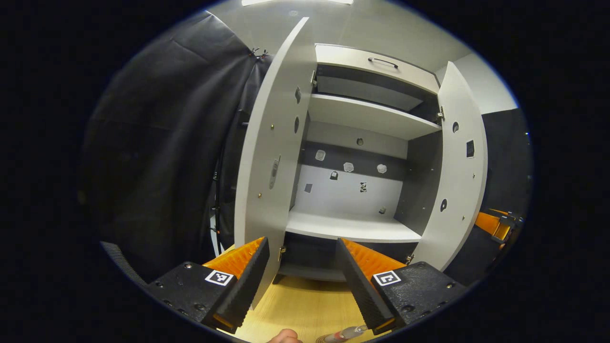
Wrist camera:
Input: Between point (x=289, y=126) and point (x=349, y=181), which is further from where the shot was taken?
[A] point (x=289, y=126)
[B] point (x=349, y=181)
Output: [B]
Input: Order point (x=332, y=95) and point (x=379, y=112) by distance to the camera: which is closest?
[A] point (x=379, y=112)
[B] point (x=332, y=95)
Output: [A]
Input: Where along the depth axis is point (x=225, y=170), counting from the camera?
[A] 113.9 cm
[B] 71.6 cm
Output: [B]
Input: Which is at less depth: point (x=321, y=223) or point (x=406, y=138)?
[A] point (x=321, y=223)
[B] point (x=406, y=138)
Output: [A]
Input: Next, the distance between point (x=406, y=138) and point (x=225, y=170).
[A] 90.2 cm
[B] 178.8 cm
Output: [A]
